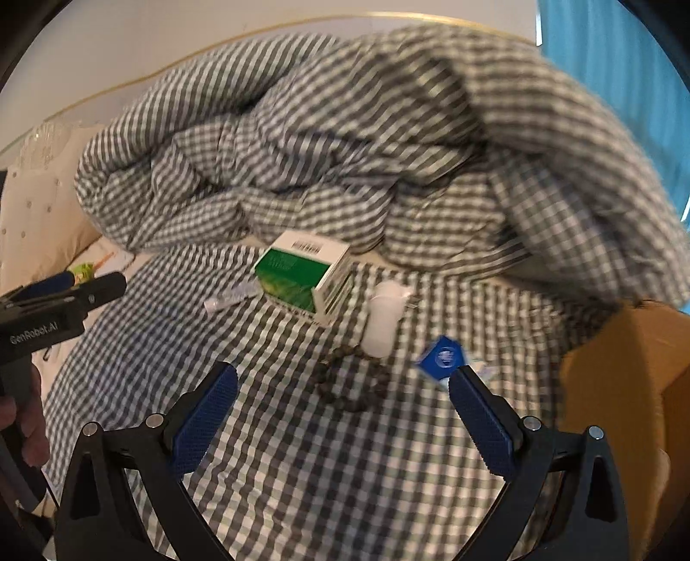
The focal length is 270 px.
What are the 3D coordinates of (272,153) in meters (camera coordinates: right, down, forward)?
(-0.106, -0.199, 0.346)

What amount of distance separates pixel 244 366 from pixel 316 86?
0.346m

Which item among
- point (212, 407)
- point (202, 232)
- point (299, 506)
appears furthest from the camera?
point (202, 232)

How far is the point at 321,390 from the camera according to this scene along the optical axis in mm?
264

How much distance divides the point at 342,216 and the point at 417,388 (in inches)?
9.97

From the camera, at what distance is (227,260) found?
16.79 inches

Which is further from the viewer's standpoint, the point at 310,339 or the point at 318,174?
the point at 318,174

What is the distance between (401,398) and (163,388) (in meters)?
0.279

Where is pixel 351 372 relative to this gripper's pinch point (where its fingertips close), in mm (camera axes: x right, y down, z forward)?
(6, 52, 149)

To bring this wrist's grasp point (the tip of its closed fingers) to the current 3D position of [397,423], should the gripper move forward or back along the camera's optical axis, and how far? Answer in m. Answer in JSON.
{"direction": "forward", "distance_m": 0.103}

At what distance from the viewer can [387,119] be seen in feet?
0.911

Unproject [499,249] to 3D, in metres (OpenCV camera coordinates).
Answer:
(0.214, -0.055, 0.323)

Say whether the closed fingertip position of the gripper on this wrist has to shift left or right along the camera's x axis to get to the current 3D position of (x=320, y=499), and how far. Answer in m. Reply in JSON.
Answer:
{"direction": "left", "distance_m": 0.023}

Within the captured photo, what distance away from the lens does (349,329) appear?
317 mm

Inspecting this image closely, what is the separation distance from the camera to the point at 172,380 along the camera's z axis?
262 mm

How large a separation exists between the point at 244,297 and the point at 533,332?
397mm

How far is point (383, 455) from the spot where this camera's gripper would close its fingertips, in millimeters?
145

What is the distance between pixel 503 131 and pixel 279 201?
342 millimetres

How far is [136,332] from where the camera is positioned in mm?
317

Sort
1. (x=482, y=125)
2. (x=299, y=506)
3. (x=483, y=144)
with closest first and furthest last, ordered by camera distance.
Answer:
(x=299, y=506)
(x=482, y=125)
(x=483, y=144)

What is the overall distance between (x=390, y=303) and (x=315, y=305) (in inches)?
3.36

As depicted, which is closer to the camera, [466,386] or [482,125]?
[466,386]

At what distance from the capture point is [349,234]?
1.246ft

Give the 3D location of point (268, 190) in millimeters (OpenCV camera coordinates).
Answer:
(-130, -167, 418)

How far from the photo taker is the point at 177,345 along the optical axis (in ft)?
0.990

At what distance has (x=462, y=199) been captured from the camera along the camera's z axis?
0.319 metres

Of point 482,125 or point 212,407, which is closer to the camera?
point 212,407
